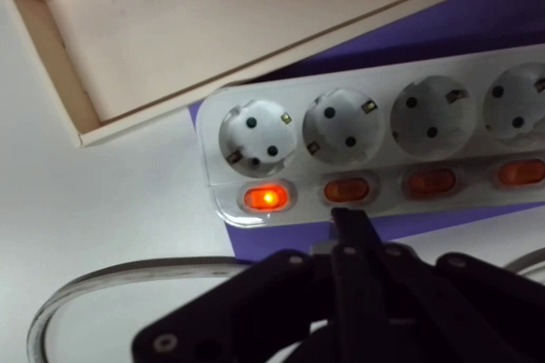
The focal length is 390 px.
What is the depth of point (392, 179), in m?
0.191
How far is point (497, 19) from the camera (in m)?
0.205
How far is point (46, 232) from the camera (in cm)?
25.7
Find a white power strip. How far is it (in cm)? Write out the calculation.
Location: (347, 126)
Edge pixels: (403, 63), (423, 211)
Size in pixels = sqrt((423 - 403)^2 + (211 - 63)^2) = 149 px
Physical size: about 7.2 cm
Depth = focal length * physical size / size in pixels = 390 * 7.2 / 149 = 18.8 cm
